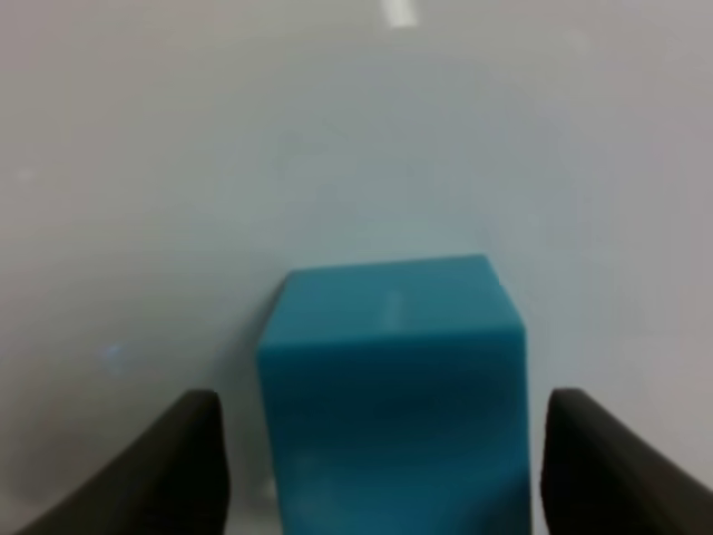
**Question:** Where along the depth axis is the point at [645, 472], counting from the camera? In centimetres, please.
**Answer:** It's about 8.9 cm away.

